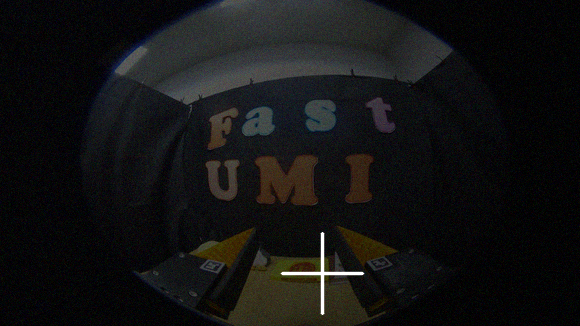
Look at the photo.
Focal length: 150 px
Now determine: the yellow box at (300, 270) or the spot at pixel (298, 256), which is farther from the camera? spot at pixel (298, 256)
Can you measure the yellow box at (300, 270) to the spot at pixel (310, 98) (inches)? 44
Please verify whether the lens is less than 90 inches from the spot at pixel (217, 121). yes
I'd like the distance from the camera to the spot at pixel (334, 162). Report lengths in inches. 32
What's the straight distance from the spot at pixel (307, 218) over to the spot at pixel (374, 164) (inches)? 21
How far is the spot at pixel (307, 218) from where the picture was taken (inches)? 32
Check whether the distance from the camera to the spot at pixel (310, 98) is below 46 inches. yes
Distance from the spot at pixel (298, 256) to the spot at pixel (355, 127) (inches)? 39
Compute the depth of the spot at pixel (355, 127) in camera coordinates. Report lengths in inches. 31
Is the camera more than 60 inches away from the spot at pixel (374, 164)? no
